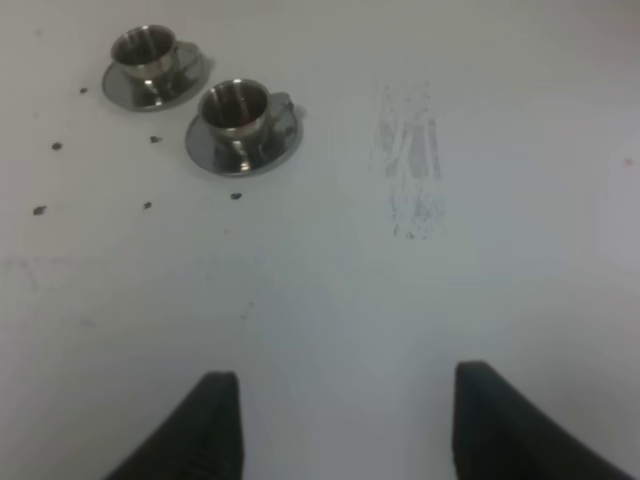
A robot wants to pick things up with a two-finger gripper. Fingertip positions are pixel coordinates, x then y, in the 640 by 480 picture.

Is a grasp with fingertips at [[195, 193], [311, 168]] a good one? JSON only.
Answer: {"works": false, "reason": "misses"}

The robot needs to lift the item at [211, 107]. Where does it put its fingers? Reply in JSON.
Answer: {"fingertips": [[191, 162], [301, 135]]}

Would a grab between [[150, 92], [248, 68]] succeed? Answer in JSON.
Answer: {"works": false, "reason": "finger_hits_object"}

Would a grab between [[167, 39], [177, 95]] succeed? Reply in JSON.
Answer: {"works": true}

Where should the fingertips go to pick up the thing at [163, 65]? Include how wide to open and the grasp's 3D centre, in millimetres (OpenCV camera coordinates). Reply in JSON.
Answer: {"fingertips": [[111, 91], [206, 62]], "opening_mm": 87, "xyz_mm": [-141, -148, 540]}

